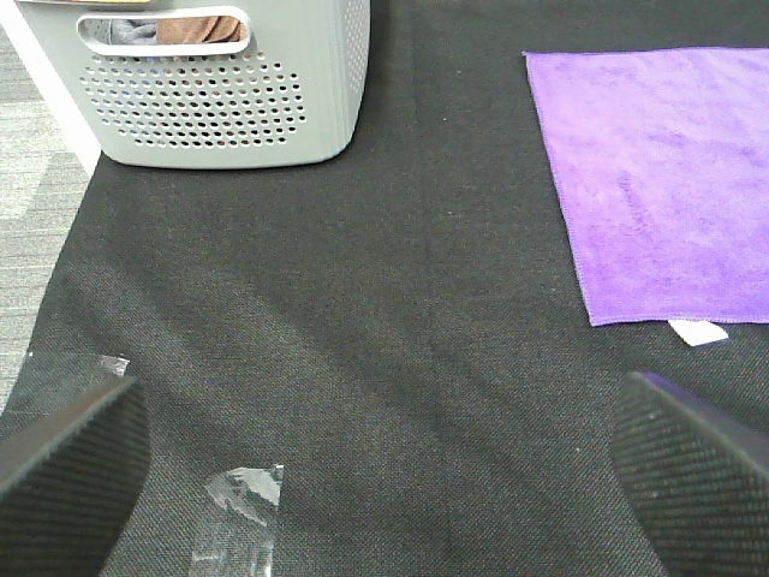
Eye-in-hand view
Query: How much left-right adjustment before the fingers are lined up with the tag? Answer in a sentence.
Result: The lateral offset of the tag from the gripper fingertips is 21.8 cm right.
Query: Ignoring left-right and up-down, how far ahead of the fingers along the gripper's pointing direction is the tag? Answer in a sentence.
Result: To be level with the tag, the gripper must still advance 25.7 cm.
